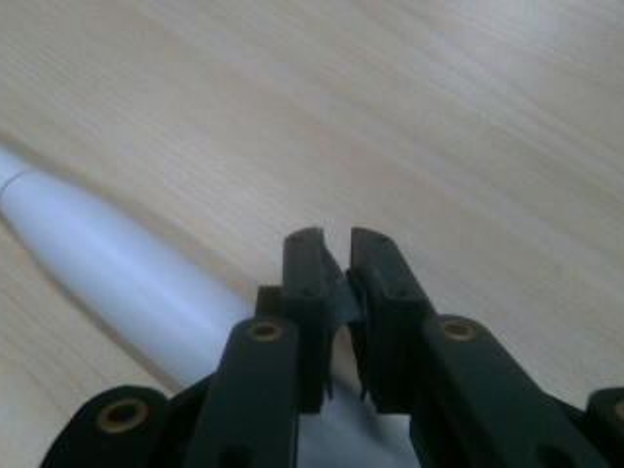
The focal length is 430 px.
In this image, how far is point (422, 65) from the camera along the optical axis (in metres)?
0.15

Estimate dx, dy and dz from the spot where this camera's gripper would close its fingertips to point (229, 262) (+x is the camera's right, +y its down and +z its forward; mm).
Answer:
(-30, 2, 15)

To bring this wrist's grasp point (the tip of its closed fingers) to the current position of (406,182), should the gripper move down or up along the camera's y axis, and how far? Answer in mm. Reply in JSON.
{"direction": "up", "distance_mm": 23}

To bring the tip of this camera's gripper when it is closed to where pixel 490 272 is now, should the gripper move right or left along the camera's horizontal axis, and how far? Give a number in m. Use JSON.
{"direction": "right", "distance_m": 0.049}

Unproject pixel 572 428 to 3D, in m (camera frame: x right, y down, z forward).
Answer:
(0.030, 0.023, 0.050)

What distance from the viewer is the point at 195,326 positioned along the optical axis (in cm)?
8.8

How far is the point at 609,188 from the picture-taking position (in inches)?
5.46

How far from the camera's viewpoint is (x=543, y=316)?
12.4 cm

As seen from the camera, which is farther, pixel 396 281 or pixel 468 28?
pixel 468 28

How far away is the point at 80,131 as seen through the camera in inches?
5.64

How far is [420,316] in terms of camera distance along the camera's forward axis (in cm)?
7.4

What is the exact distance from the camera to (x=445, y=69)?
6.10 inches

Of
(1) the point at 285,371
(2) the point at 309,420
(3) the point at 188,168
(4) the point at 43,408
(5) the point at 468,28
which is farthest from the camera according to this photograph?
(5) the point at 468,28

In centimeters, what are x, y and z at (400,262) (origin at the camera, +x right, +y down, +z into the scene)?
(1.8, 0.6, 8.5)

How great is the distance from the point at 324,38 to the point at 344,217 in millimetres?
73

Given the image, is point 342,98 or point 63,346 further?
point 342,98

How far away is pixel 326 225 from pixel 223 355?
74 millimetres

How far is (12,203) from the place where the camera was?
0.415 ft

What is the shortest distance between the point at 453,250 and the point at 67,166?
128 millimetres

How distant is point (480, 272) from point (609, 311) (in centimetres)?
3.7

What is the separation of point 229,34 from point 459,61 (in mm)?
86

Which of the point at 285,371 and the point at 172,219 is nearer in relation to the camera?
the point at 285,371

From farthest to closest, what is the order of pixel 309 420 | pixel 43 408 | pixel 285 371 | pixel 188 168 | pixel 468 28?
pixel 468 28 → pixel 188 168 → pixel 43 408 → pixel 309 420 → pixel 285 371

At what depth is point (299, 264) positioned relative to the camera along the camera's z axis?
0.08 m

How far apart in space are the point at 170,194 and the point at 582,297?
129 millimetres

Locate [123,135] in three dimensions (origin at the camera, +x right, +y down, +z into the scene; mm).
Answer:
(-65, -34, 143)

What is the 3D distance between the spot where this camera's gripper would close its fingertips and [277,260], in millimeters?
22
